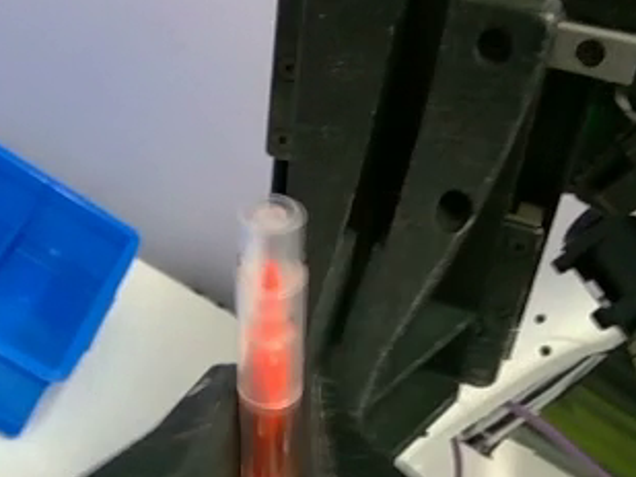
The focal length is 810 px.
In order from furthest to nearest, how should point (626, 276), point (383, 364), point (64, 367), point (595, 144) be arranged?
point (64, 367) > point (626, 276) > point (595, 144) > point (383, 364)

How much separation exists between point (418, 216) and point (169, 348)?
0.622 m

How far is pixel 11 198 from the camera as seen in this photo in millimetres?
697

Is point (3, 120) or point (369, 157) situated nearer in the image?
point (369, 157)

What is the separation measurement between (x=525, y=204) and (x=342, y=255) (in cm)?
5.6

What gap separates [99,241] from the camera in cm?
71.2

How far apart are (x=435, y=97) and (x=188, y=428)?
90 mm

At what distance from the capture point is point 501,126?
16.5cm

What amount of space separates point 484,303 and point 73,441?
500mm

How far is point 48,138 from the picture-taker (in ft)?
2.648

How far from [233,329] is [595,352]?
1.313 feet

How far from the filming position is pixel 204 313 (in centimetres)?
82.5

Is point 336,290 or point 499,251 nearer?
point 336,290

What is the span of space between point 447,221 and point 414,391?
2.17 inches

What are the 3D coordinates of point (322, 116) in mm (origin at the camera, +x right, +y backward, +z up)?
(1, -175, 26)

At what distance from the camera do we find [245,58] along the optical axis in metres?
0.753

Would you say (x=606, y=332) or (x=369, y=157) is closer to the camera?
(x=369, y=157)

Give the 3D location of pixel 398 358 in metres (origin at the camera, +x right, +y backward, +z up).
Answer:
(0.018, -0.182, -0.027)

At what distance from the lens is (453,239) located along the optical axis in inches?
6.56

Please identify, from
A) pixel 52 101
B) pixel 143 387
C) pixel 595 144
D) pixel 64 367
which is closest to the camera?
pixel 595 144

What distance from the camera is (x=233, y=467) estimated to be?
0.124 m

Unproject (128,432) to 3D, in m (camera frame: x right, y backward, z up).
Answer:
(-0.157, -0.656, -0.161)

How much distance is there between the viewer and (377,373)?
0.542 ft
